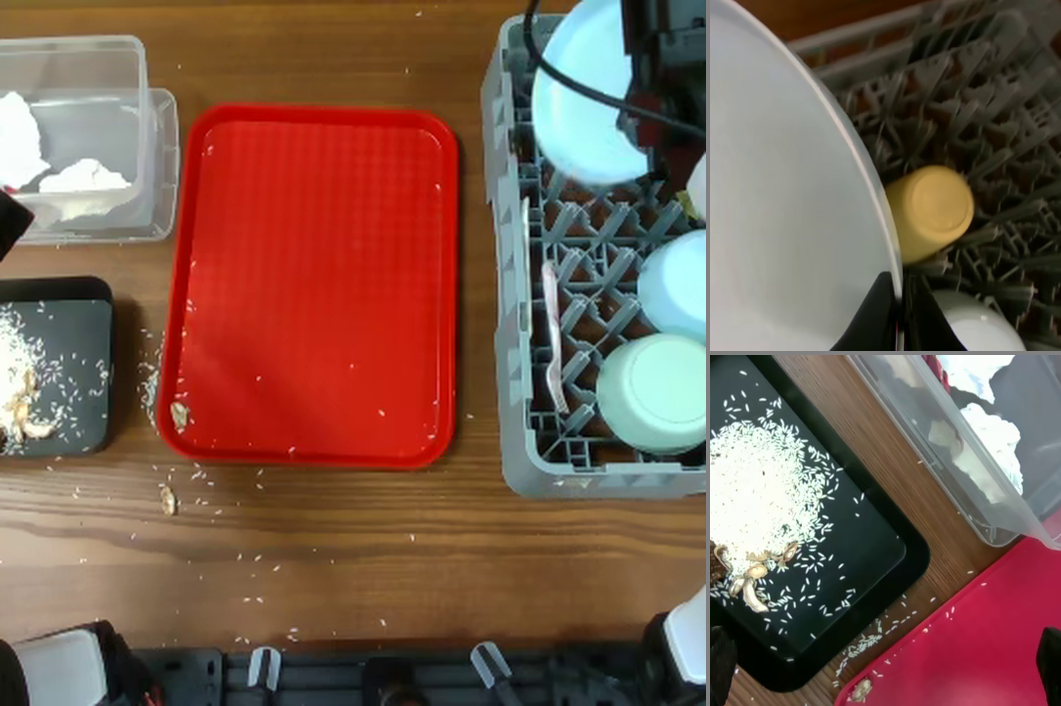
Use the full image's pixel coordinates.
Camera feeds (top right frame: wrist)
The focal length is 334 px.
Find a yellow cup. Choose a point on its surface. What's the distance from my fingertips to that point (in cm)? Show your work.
Where the fingertips would meet: at (898, 287), depth ≈ 9.5 cm
Yellow cup: at (926, 212), depth ≈ 23.8 cm
Forward = object depth − fingertip depth = 23.8 − 9.5 = 14.3 cm
Right of the fingertips ≈ 2.0 cm
Down from the fingertips ≈ -0.1 cm
Total distance = √(forward² + right² + down²) = √(14.3² + 2.0² + (-0.1)²) = 14.4 cm
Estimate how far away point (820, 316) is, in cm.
11.6
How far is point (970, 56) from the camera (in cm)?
40.7
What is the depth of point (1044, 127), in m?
0.41
